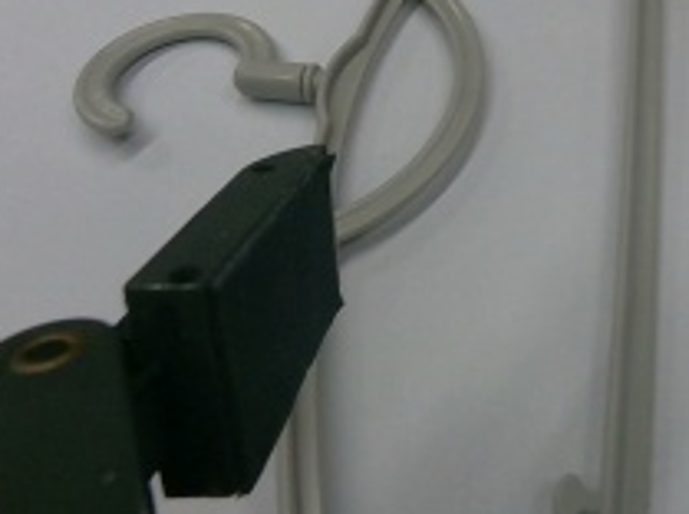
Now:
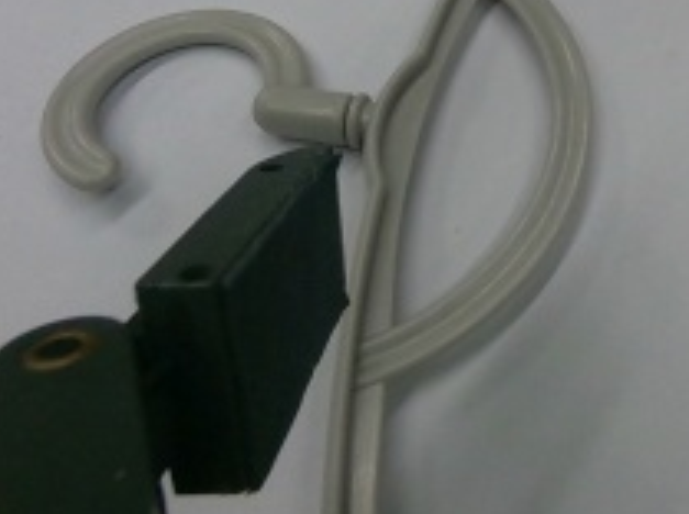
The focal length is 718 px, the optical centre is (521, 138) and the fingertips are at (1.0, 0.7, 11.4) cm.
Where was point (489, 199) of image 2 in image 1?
[407, 134]
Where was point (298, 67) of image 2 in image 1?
[266, 48]
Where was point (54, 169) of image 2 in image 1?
[82, 118]
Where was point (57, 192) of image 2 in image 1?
[84, 136]
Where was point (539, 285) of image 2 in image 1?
[440, 188]
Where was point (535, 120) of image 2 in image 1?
[444, 81]
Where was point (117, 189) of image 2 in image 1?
[130, 137]
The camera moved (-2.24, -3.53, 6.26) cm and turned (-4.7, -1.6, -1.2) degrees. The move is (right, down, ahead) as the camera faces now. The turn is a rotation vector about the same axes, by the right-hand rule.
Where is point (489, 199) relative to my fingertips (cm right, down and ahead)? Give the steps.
Match in image 1: (407, 134)
Lens distortion: small
With the camera's turn undone = (407, 134) rotated by (4.7, 1.6, 1.2) degrees = (428, 73)
Parallax in y = 73 - 199 = -126 px
Pixels from centre = 73 - 138 = -65 px
Depth = (focal length × move down - pixels from centre × move ahead) / parallax = (718 × (-3.53) - (-65) × 6.26) / (-126) = (-2534.54 - (-406.9)) / (-126) = -2127.64 / (-126) = 16.9 cm
Right of the camera = (x - centre x) × depth / focal length = (489 - 521) × 16.9 / 718 = -0.8 cm
Down from the camera = (y - centre y) × depth / focal length = (199 - 138) × 16.9 / 718 = 1.4 cm
Offset = (right, down, depth) - fingertips = (-0.8, 1.4, 16.9) - (1.0, 0.7, 11.4) = (-1.8, 0.7, 5.5) cm
Between the fingers? no
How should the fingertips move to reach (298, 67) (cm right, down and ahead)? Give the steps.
Match in image 1: (266, 48)
Lens distortion: small
With the camera's turn undone = (266, 48) rotated by (4.7, 1.6, 1.2) degrees = (288, -17)
Parallax in y = -17 - 67 = -84 px
Pixels from centre = -17 - 138 = -155 px
Depth = (focal length × move down - pixels from centre × move ahead) / parallax = (718 × (-3.53) - (-155) × 6.26) / (-84) = (-2534.54 - (-970.3)) / (-84) = -1564.24 / (-84) = 18.6 cm
Right of the camera = (x - centre x) × depth / focal length = (298 - 521) × 18.6 / 718 = -5.8 cm
Down from the camera = (y - centre y) × depth / focal length = (67 - 138) × 18.6 / 718 = -1.8 cm
Offset = (right, down, depth) - fingertips = (-5.8, -1.8, 18.6) - (1.0, 0.7, 11.4) = (-6.8, -2.5, 7.2) cm
Between the fingers? no
